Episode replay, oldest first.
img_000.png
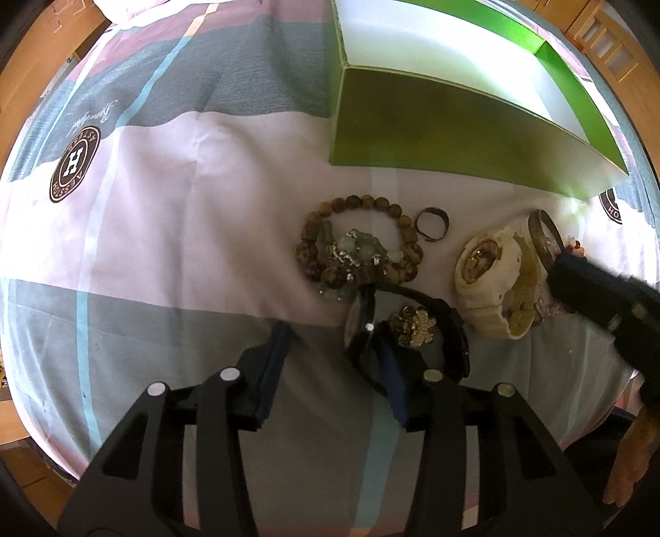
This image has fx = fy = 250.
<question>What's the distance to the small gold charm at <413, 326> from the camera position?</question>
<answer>11.8 cm</answer>
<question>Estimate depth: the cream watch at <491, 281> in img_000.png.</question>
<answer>10.3 cm</answer>
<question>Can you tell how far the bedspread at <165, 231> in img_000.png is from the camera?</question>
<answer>12.7 cm</answer>
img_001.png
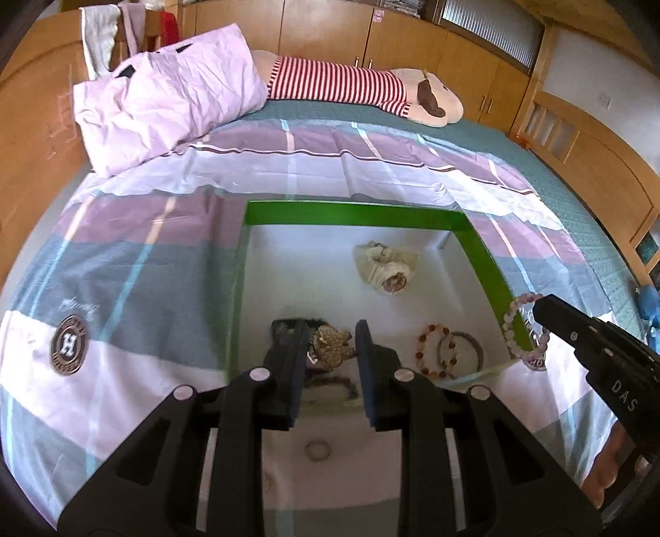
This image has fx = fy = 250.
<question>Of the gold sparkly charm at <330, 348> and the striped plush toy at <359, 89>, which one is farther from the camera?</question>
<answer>the striped plush toy</answer>
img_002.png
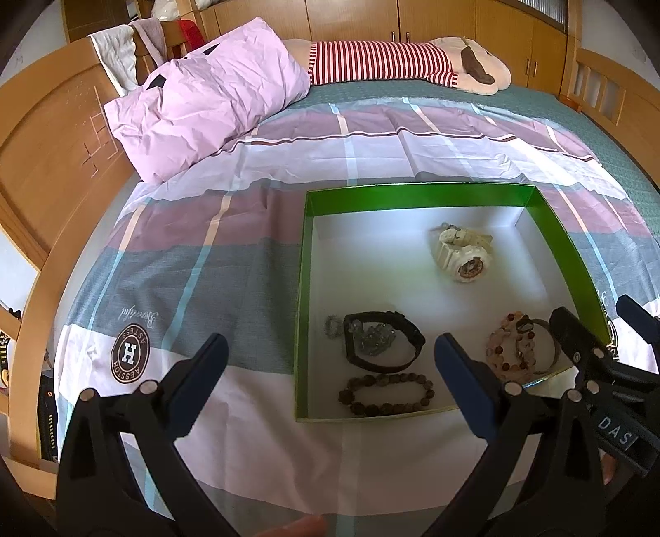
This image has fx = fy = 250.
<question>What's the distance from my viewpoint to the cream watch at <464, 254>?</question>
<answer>22.2 cm</answer>
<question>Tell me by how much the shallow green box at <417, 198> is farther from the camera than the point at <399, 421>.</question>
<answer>7.4 cm</answer>
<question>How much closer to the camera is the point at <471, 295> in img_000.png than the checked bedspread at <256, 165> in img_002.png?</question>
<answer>31.3 cm</answer>
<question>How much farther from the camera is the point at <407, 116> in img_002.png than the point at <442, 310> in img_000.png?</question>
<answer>36.9 cm</answer>
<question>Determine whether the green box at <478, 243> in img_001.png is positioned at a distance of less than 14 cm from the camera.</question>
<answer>nope</answer>
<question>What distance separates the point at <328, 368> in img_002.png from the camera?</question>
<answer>21.5 cm</answer>
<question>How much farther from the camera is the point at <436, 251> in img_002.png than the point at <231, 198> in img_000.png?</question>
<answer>13.0 cm</answer>
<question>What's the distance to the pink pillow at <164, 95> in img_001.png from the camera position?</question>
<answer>37.8 cm</answer>
